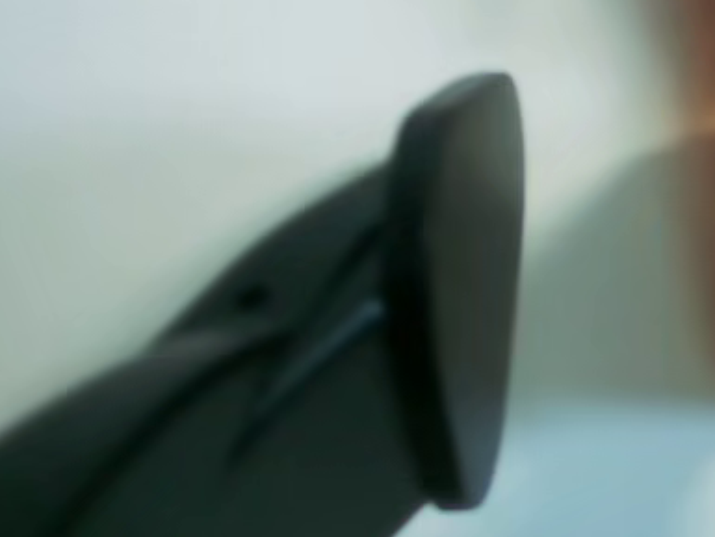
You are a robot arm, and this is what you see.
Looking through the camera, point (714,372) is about 13.5 cm away.
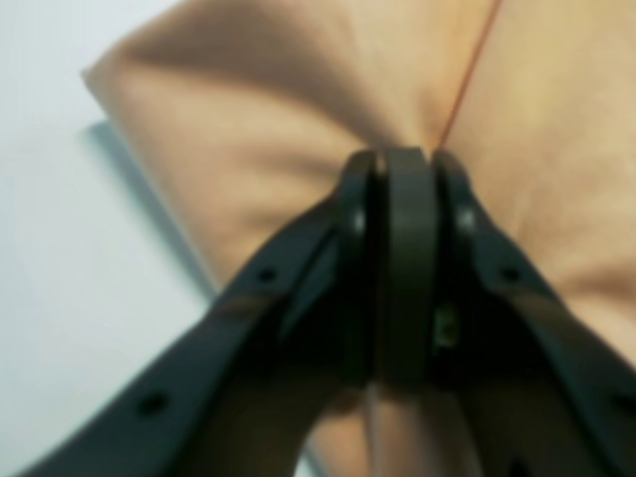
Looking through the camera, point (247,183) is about 12.6 cm away.
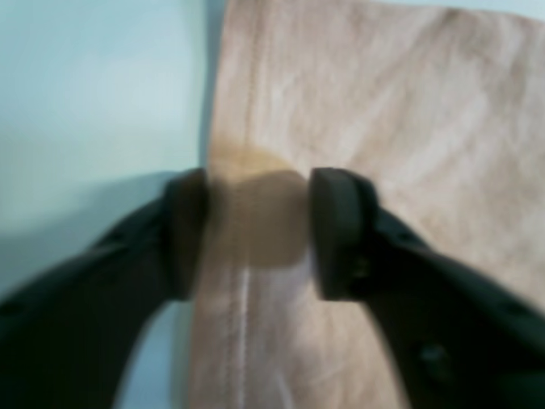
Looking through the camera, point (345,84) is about 13.8 cm away.
